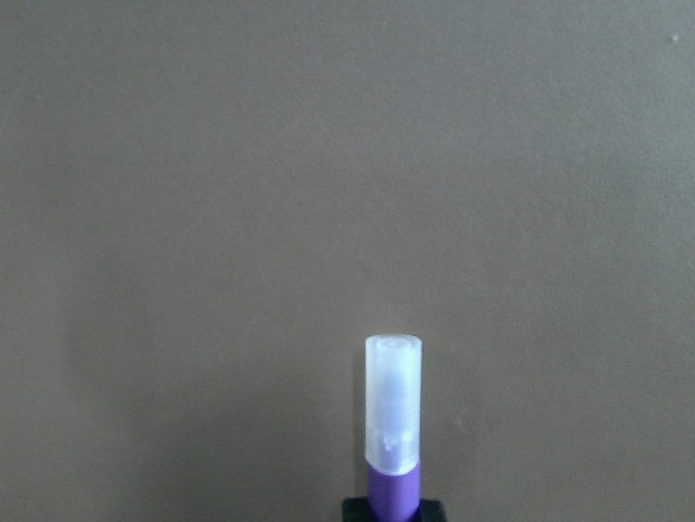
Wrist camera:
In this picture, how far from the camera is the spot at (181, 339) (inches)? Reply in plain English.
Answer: The spot at (181, 339) is at a depth of 6 inches.
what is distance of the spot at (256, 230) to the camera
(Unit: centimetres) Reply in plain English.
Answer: The camera sees the spot at (256, 230) at a depth of 15 centimetres.
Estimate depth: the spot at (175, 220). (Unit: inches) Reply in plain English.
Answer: The distance between the lens and the spot at (175, 220) is 6 inches.
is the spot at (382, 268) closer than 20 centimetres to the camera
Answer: yes
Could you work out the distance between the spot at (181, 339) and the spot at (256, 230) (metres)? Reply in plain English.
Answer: Taking depth into account, the spot at (181, 339) and the spot at (256, 230) are 0.04 metres apart.
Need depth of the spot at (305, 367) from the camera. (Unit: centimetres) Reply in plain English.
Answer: The depth of the spot at (305, 367) is 16 centimetres.
